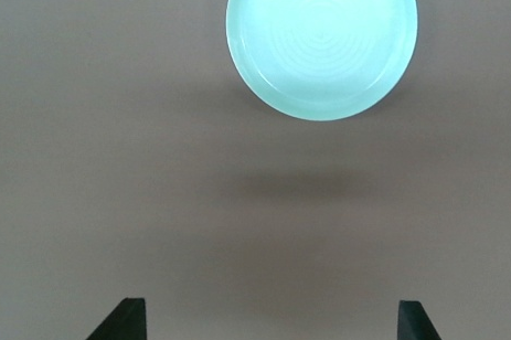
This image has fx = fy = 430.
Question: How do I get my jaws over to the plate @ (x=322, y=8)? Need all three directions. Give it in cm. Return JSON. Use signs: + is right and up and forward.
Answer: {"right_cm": 3.2, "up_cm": 17.7, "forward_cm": 27.2}

